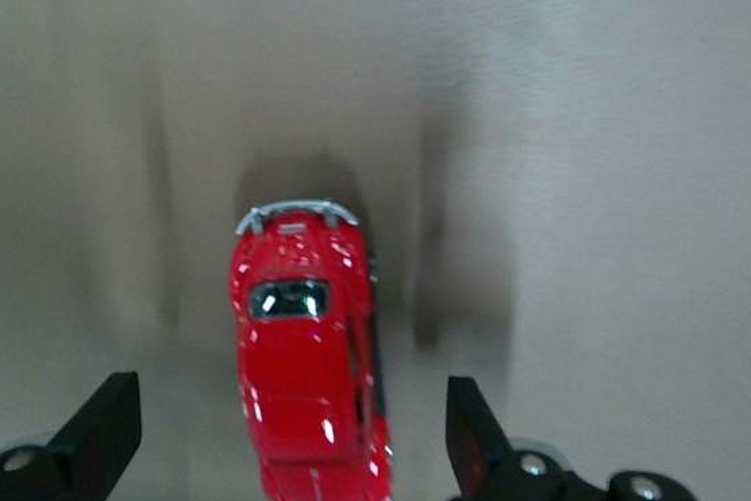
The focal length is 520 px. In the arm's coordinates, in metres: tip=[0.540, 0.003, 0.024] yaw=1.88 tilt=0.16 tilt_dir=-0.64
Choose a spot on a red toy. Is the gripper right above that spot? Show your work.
Red toy: at (300, 268)
Where the gripper would land: (298, 389)
Gap right in the picture ~ 0.002 m
Gap up in the picture ~ 0.043 m
Picture right, in the arm's axes = (cos(yaw), sin(yaw)) = (cos(1.88), sin(1.88)) = (-0.304, 0.953)
Picture up, in the arm's axes = (-sin(yaw), cos(yaw)) = (-0.953, -0.304)
Move = gap right * picture right + gap up * picture up = 0.002 * (-0.304, 0.953) + 0.043 * (-0.953, -0.304) = (-0.042, -0.011) m
New position = tip + move = (0.540, 0.003) + (-0.042, -0.011) = (0.498, -0.008) m
Distance to move = sqrt((-0.042)**2 + (-0.011)**2) = 0.043 m
Lined up (within 0.02 m)? 0.043 >= 0.02, so no
